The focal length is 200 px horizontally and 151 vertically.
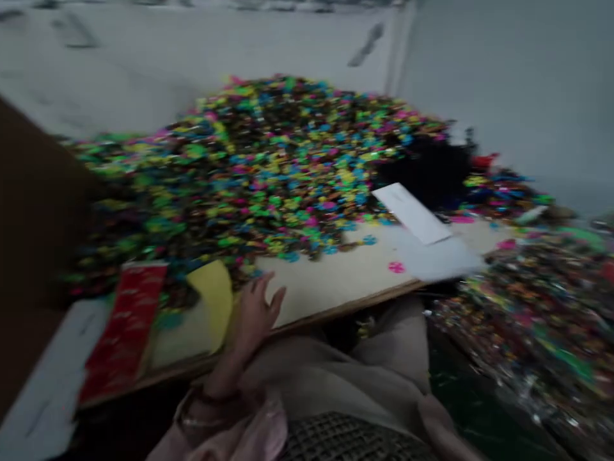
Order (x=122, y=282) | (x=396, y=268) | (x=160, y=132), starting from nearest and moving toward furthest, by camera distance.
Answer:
(x=396, y=268)
(x=122, y=282)
(x=160, y=132)

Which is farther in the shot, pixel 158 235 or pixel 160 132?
pixel 160 132

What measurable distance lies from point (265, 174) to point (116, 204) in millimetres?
451

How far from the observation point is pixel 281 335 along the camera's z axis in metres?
0.48

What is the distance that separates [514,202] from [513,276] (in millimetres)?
449

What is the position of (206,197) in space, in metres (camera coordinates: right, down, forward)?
(-0.319, -0.141, 0.714)

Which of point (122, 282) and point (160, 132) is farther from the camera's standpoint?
point (160, 132)

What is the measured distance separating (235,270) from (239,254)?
0.194 feet

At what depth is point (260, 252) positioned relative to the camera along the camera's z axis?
0.67 m

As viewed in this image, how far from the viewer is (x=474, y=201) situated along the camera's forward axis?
2.095ft

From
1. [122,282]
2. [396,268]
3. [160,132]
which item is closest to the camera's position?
[396,268]

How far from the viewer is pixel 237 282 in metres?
0.56

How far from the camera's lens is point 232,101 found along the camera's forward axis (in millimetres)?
867

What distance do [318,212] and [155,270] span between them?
0.49 m

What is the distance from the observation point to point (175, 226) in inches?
25.04

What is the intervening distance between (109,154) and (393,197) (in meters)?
1.22

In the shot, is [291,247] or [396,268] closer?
[396,268]

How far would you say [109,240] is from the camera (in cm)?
70.4

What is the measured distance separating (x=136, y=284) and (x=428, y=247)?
0.81 m

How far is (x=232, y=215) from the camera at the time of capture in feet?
2.19

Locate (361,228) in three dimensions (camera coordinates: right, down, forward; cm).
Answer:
(19.0, -0.7, 68.0)

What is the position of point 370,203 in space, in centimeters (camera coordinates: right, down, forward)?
(23.2, -13.0, 70.2)

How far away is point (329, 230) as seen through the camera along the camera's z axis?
0.66m
